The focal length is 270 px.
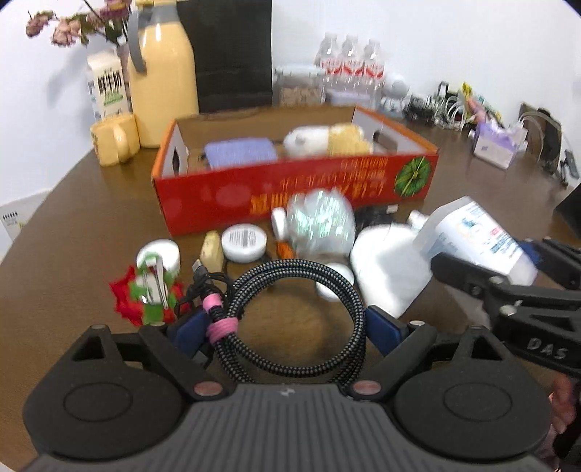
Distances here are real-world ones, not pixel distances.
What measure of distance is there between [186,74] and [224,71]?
12.9cm

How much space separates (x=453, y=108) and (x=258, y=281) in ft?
2.791

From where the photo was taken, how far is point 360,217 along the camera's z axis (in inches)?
10.61

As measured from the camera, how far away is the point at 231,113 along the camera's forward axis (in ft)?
1.313

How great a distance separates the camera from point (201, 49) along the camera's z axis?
47.7cm

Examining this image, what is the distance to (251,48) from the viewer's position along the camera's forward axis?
49.0 cm

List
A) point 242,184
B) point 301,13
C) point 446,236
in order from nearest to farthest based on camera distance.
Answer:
1. point 446,236
2. point 242,184
3. point 301,13

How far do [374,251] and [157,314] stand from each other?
183mm

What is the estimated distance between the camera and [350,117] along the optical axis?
46.0 centimetres

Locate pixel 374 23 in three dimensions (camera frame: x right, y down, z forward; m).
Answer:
(0.242, -0.616, 0.548)

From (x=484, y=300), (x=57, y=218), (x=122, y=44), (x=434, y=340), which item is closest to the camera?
(x=434, y=340)

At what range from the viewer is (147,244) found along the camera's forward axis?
0.257m

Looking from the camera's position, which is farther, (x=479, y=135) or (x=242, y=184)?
(x=479, y=135)

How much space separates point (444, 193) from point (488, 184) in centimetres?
15.3

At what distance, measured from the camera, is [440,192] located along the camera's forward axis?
1.156 feet

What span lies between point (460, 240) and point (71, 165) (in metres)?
1.010

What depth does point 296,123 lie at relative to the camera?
0.443 metres

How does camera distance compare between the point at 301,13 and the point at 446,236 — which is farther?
the point at 301,13

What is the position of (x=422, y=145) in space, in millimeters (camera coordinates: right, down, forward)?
(177, -129, 311)

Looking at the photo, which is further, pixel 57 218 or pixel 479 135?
pixel 479 135

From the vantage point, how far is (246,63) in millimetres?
513

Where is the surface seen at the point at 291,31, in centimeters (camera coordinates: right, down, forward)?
(0.6, -55.5, 55.5)

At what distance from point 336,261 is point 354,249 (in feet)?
0.066
